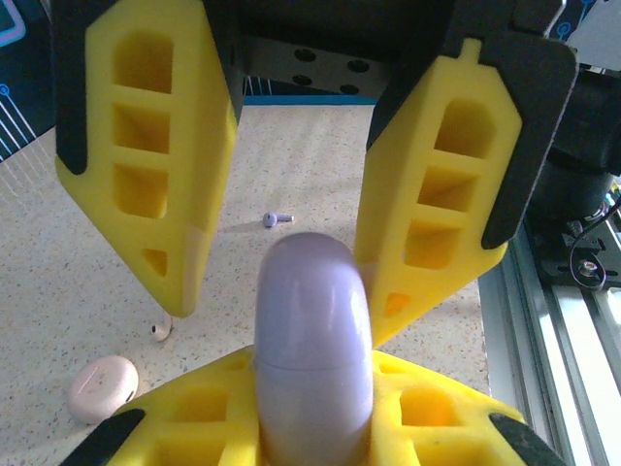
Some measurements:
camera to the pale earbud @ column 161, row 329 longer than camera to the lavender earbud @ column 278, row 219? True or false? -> false
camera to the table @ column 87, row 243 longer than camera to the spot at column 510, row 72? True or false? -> true
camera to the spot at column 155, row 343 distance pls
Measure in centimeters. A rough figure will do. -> I'd estimate 32cm.
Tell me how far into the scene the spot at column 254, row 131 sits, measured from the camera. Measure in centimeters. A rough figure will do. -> Somewhere near 59cm.
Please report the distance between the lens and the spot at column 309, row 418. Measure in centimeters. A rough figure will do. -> Roughly 6cm.
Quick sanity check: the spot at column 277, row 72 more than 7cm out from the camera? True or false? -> true
